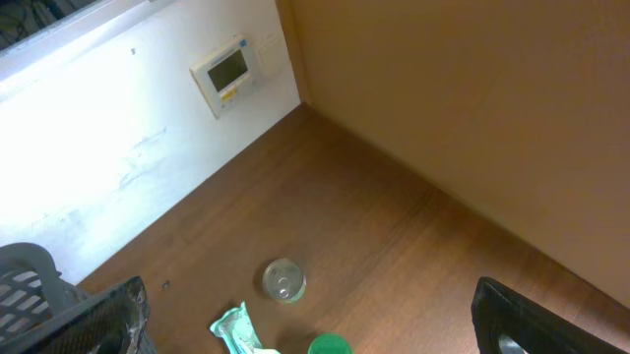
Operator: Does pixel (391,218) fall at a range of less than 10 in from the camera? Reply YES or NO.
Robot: NO
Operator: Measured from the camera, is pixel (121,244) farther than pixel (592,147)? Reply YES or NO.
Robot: YES
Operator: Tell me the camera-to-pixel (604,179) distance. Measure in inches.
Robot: 15.9 in
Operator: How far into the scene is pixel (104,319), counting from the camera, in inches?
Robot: 3.0 in
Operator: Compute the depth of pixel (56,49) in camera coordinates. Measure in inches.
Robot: 16.8 in
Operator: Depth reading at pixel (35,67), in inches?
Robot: 16.6 in
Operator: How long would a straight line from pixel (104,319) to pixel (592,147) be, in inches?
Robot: 19.9 in
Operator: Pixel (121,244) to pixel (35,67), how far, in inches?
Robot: 15.6 in
